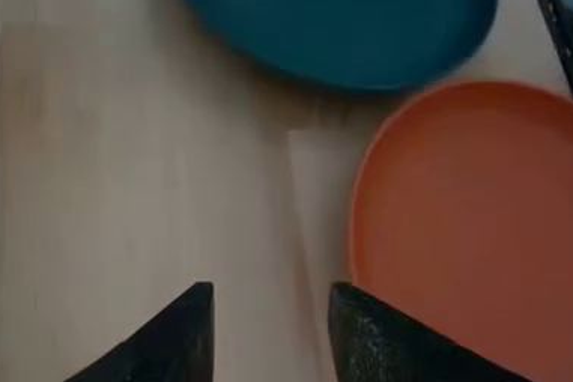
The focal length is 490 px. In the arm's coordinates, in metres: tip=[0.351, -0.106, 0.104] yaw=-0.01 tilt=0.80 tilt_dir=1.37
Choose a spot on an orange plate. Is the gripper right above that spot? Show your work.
Orange plate: at (518, 235)
Going straight down, the gripper lands at: (212, 373)
Gap right in the image ≈ 0.166 m
Gap up in the image ≈ 0.075 m
Image right, in the arm's axes = (cos(yaw), sin(yaw)) = (cos(-0.01), sin(-0.01)) = (1.000, -0.010)
Image up, in the arm's axes = (-sin(yaw), cos(yaw)) = (0.010, 1.000)
Move = gap right × image right + gap up × image up = 0.166 × (1.000, -0.010) + 0.075 × (0.010, 1.000) = (0.167, 0.073) m
Target = tip + move = (0.351, -0.106) + (0.167, 0.073) = (0.518, -0.033) m
Length of the move = √(0.167² + 0.073²) = 0.182 m
Lined up (within 0.02 m)? 0.182 ≥ 0.02, so no
